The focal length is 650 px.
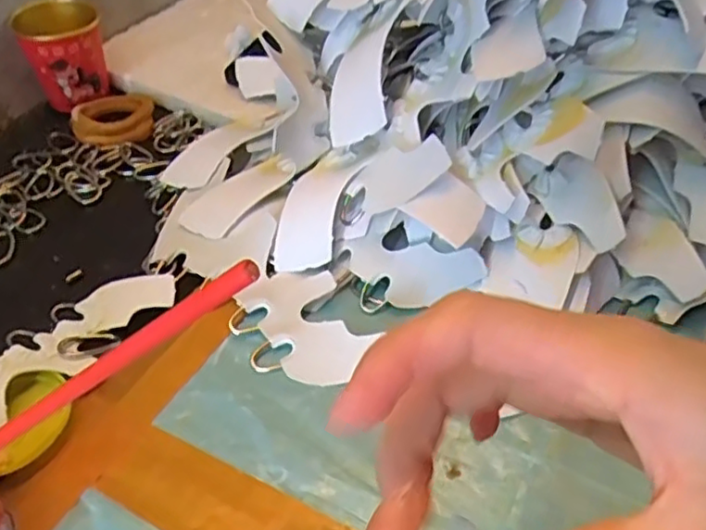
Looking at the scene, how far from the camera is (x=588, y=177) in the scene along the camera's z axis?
0.351 m

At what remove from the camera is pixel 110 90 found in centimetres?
57.9

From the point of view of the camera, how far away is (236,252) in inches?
16.05

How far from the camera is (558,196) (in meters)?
0.361

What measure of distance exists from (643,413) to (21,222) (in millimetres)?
432

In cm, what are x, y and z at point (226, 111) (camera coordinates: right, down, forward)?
(-10.1, -12.2, 52.2)

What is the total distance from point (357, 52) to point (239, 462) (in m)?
0.241

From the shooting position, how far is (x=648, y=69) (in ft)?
1.064

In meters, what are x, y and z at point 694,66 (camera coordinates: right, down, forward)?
(0.163, -0.095, 0.313)

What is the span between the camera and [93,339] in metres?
0.377

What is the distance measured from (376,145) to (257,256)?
0.101 m

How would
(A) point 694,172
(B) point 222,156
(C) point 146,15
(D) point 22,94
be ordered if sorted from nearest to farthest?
(A) point 694,172 < (B) point 222,156 < (D) point 22,94 < (C) point 146,15

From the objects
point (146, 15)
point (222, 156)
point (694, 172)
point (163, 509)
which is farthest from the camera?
point (146, 15)

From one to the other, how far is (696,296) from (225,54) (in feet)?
1.374

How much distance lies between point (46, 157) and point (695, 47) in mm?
447

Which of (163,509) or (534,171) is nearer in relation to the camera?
(163,509)

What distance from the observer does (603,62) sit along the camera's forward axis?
0.341 m

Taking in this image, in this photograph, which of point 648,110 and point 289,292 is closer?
point 648,110

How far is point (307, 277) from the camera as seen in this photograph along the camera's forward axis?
0.393m

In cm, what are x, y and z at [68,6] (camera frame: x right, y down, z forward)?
(-22.9, -20.7, 52.6)

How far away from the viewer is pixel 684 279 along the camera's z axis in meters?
0.352

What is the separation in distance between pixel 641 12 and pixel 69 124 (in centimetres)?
43.5

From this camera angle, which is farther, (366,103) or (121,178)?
(121,178)
